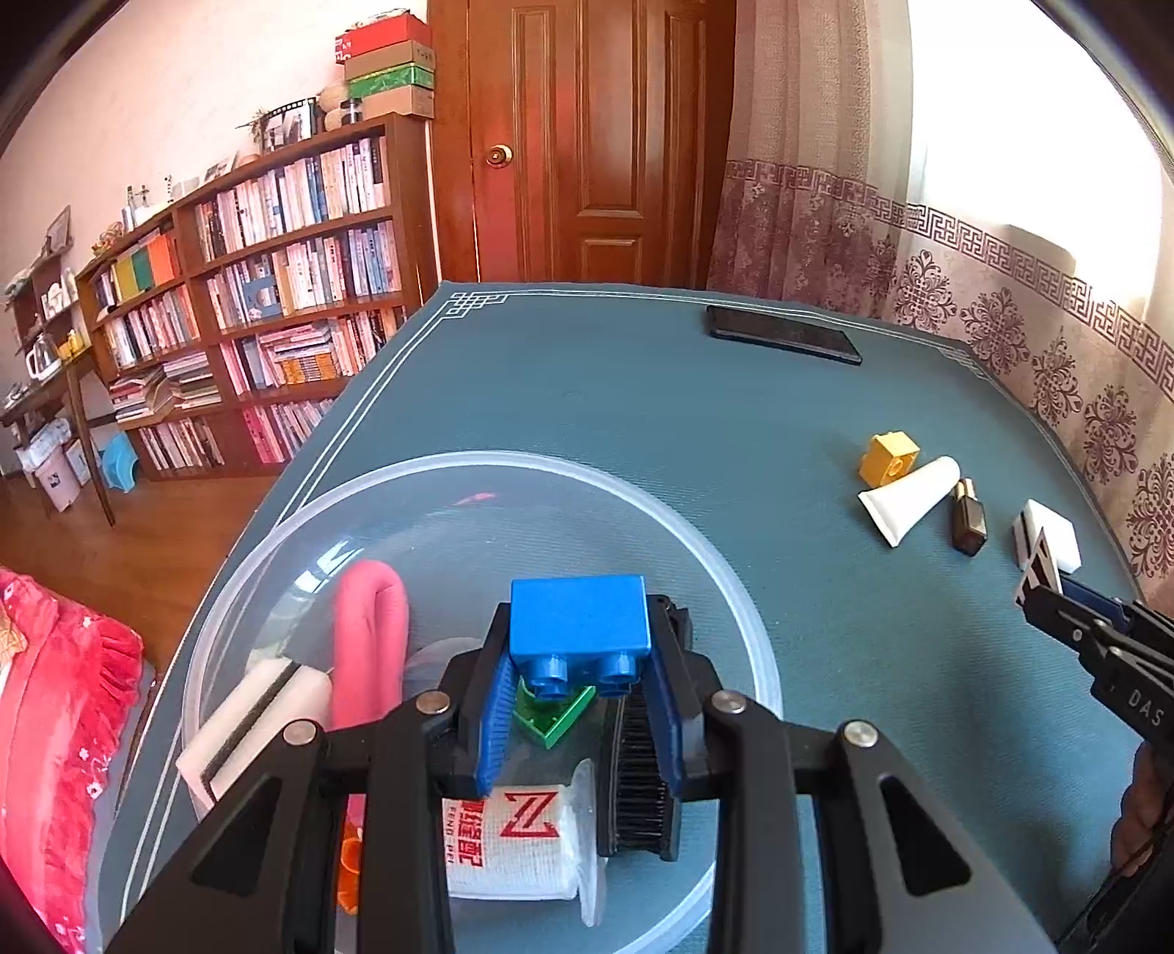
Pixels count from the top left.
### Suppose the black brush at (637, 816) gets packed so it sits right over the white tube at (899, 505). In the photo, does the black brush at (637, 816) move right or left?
Right

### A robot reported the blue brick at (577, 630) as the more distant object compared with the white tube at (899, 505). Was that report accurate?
No

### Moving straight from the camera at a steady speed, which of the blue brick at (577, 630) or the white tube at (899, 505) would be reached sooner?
The blue brick

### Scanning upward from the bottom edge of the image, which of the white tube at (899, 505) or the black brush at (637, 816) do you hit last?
The white tube

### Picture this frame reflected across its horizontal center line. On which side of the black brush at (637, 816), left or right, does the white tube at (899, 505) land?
Right

